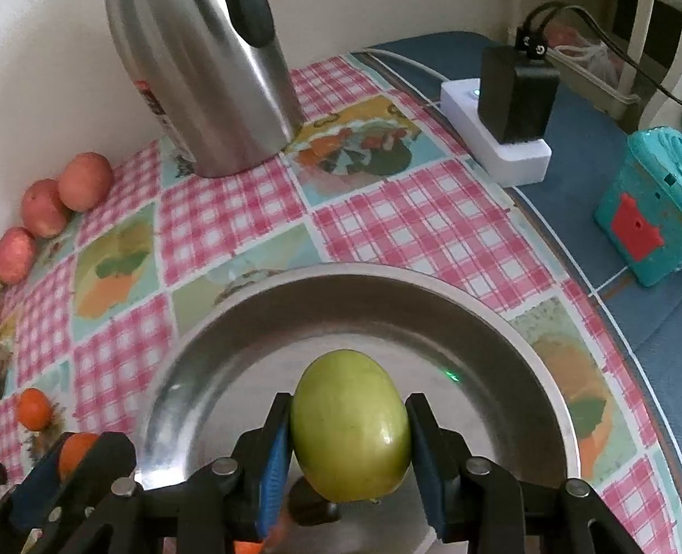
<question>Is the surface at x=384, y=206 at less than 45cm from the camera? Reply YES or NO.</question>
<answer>YES</answer>
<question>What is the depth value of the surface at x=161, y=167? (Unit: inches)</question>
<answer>13.0in</answer>
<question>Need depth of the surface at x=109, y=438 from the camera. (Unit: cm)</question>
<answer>9.8cm</answer>
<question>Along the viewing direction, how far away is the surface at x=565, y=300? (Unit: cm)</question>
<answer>17.9cm</answer>
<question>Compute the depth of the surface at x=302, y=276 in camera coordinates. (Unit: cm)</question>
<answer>18.2cm</answer>
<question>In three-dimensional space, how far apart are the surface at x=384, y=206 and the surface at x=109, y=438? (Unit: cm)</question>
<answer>21.4cm</answer>
